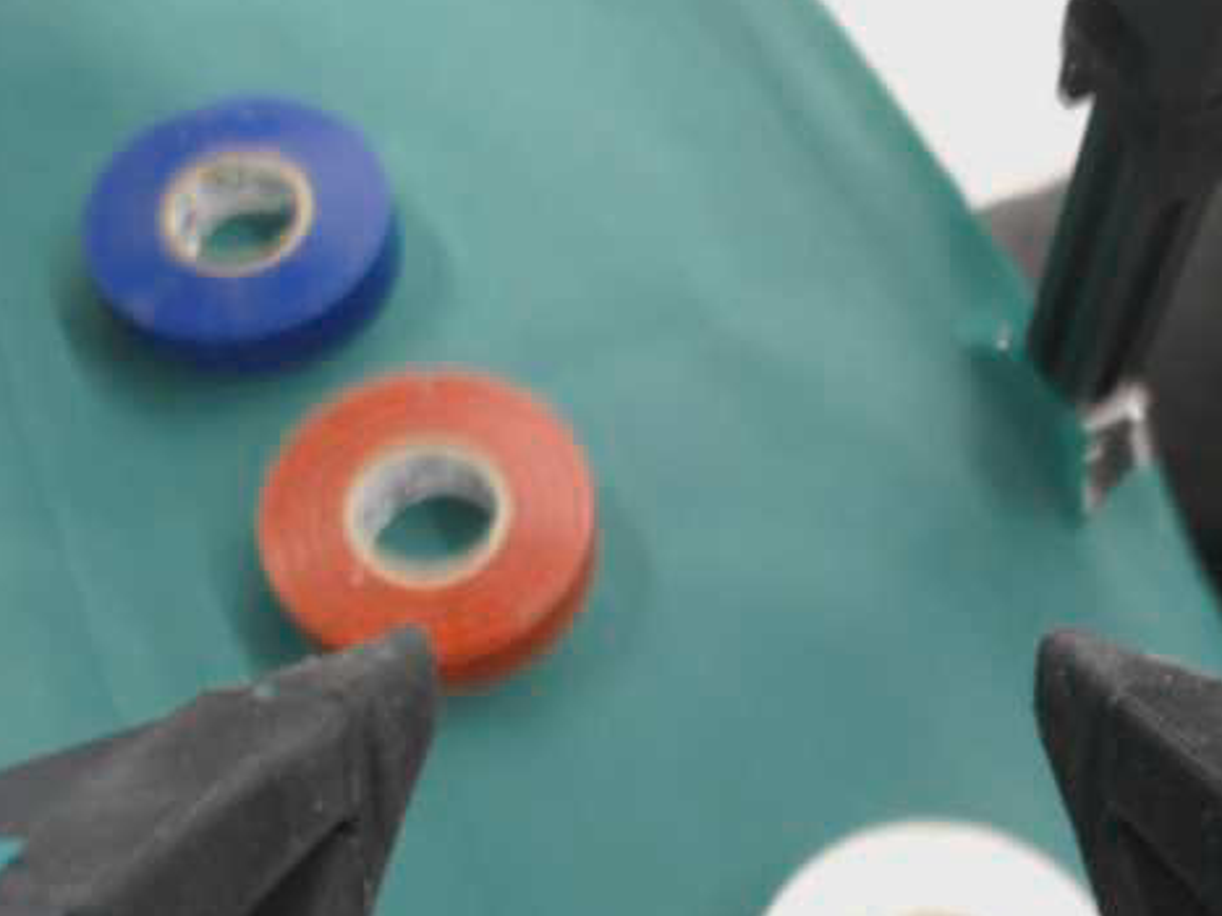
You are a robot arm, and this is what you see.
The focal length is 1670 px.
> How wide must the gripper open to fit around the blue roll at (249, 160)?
7.8cm
